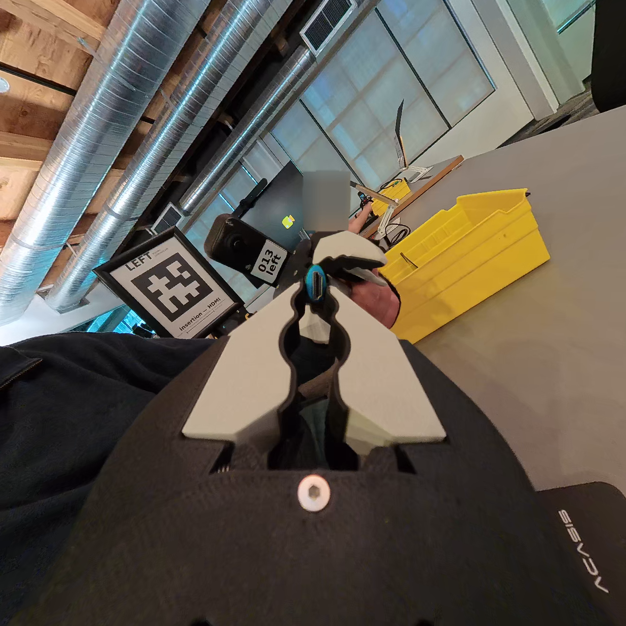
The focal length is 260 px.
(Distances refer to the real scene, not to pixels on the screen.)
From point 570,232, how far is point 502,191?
112mm

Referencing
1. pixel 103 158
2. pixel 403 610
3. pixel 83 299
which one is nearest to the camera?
pixel 403 610

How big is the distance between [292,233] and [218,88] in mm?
1712

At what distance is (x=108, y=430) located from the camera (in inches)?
11.99

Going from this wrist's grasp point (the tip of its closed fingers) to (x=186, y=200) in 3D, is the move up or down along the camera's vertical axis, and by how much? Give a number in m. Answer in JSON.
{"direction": "up", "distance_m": 1.901}

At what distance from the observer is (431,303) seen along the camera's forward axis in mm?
378

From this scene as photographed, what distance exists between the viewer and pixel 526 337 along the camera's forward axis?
28.0cm

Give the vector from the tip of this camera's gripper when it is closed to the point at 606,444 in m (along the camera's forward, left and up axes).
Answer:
(0.020, -0.192, -0.101)

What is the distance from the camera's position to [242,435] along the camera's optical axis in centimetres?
6.4

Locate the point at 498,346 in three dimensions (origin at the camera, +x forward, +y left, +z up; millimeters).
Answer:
(296, -210, -38)

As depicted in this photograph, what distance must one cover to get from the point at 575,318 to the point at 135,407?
51.0 centimetres

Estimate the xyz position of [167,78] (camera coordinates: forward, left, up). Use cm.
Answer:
(292.1, 161.5, 260.5)

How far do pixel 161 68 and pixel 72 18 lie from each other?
559mm

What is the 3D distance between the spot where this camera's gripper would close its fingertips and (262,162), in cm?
518.4

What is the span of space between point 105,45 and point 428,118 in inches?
163.47

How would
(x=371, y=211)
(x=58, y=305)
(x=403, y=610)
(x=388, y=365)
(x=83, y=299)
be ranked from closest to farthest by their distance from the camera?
(x=403, y=610) < (x=388, y=365) < (x=371, y=211) < (x=58, y=305) < (x=83, y=299)

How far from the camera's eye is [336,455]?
35.8 cm

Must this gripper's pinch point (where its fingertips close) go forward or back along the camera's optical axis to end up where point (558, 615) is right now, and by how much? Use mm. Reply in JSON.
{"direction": "back", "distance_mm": 115}

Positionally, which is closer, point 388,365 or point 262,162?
point 388,365

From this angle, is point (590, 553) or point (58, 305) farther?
point (58, 305)

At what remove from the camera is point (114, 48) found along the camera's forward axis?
195.9cm

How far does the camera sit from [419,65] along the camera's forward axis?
3.923 metres

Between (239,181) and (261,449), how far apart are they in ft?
18.372

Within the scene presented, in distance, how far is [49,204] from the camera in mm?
2588

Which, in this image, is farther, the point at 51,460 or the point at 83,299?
the point at 83,299

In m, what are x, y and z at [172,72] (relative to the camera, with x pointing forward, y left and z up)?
(2.921, 1.558, 2.678)

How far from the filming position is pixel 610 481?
15.9 centimetres
